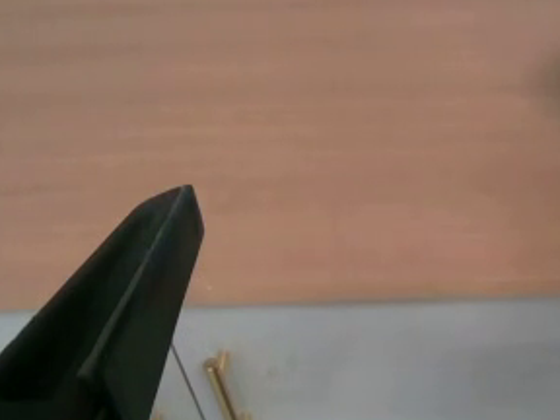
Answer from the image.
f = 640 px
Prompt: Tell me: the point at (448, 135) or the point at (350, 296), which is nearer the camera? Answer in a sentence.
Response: In this photo, of the point at (448, 135) and the point at (350, 296), the one closer to the camera is the point at (350, 296).

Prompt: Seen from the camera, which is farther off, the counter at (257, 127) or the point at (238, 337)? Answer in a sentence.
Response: Given the counter at (257, 127) and the point at (238, 337), the farther one from the lens is the counter at (257, 127).

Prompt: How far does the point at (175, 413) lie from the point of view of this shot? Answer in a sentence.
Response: The camera sees the point at (175, 413) at a depth of 582 millimeters.

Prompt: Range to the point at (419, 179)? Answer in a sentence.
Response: The camera sees the point at (419, 179) at a depth of 511 millimeters.

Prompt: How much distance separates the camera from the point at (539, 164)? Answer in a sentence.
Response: Relative to the camera, the point at (539, 164) sits at a depth of 508 millimeters.

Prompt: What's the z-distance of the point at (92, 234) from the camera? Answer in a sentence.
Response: The point at (92, 234) is at a depth of 510 millimeters.

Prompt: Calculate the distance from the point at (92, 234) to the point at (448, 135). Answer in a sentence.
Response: The distance of the point at (92, 234) from the point at (448, 135) is about 305 millimeters.

